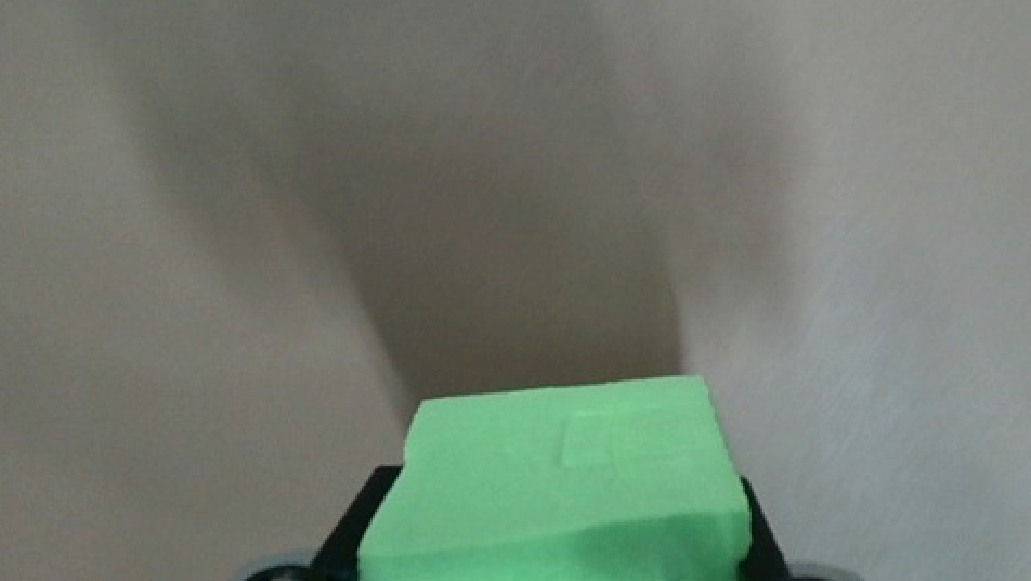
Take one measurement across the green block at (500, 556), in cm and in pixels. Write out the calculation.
True span ~ 5.5 cm
Opposite edges: (360, 556), (741, 556)
Span in pixels = 741 - 360 = 381 px
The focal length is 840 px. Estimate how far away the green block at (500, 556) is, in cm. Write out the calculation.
Distance from the camera = focal length * true span / span in pixels = 840 * 5.5 / 381 = 12.1 cm
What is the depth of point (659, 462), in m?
0.136
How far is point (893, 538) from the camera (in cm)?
20.2
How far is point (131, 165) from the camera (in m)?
0.192
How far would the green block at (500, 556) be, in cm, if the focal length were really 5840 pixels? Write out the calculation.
Distance from the camera = focal length * true span / span in pixels = 5840 * 5.5 / 381 = 84.3 cm
